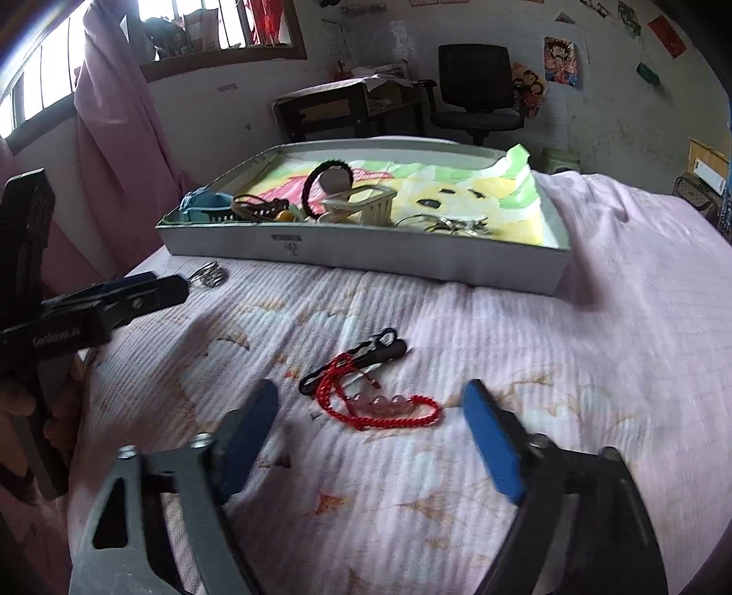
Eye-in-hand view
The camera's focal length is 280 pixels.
**Does the point at [446, 179] sit beyond the 15 centimetres mark from the camera?
Options: No | Yes**
Yes

**Using depth, how far is the point at [495, 133] from the point at [446, 179]?
Options: 392.4 centimetres | 86.6 centimetres | 184.4 centimetres**
184.4 centimetres

**camera to the point at [597, 278] distance pls
Options: 7.9 centimetres | 38.0 centimetres | 17.4 centimetres**
17.4 centimetres

**Is the point at [367, 450] nearer the camera than the point at [495, 133] is?
Options: No | Yes**
Yes

